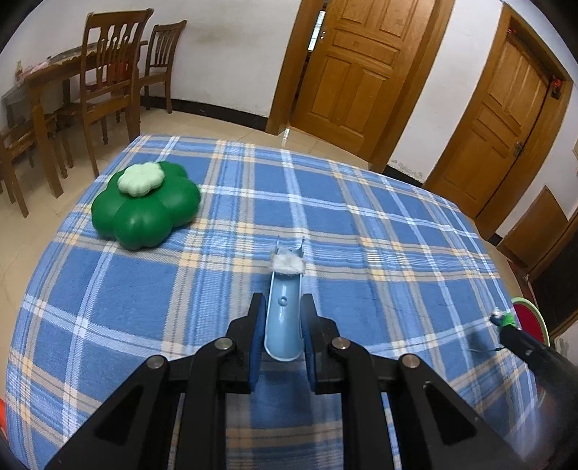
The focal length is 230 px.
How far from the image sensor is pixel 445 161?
140.0 cm

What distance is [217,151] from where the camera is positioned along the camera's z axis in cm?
26.0

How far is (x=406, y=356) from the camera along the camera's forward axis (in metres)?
0.063

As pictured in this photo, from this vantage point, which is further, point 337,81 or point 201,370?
point 337,81

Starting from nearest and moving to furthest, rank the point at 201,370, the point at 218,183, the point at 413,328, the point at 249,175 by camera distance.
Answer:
the point at 201,370, the point at 413,328, the point at 218,183, the point at 249,175

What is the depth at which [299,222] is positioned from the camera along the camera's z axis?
0.205 m

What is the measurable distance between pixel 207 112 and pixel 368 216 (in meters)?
1.978

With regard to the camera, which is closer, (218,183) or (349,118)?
(218,183)

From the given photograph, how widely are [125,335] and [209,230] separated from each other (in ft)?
0.332

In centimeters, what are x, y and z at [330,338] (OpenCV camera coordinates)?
(1.6, 3.9, 8.0)

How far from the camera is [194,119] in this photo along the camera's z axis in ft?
5.479

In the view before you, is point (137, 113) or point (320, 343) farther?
point (137, 113)

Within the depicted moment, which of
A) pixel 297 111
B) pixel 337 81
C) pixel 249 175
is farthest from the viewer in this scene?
pixel 297 111

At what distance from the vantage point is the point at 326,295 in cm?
15.8

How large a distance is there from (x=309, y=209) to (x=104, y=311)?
0.195 metres

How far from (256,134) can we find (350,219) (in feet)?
5.410

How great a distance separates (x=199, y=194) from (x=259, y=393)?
0.492 ft

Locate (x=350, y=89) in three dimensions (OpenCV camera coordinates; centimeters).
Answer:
(49.9, -117.5, 153.2)

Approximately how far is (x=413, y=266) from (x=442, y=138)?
5.447 feet

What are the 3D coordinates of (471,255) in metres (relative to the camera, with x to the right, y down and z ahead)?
(0.267, 0.028, 0.254)

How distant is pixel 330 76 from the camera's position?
1526 millimetres

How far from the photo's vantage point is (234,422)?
0.087m

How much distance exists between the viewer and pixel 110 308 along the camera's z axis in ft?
0.350
